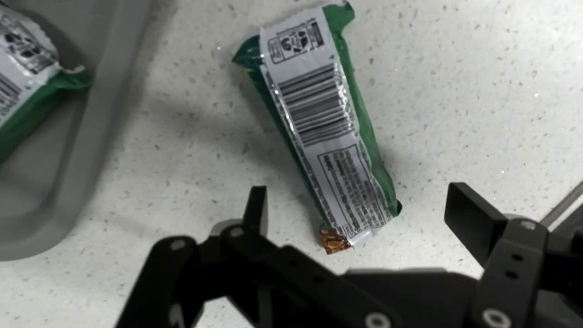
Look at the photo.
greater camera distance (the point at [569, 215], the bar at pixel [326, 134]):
The point at [569, 215].
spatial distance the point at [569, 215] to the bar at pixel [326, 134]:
7 inches.
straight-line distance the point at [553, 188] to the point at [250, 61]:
8 inches.
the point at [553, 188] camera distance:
8 inches.
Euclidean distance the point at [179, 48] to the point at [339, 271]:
7 inches.
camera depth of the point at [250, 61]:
6 inches.
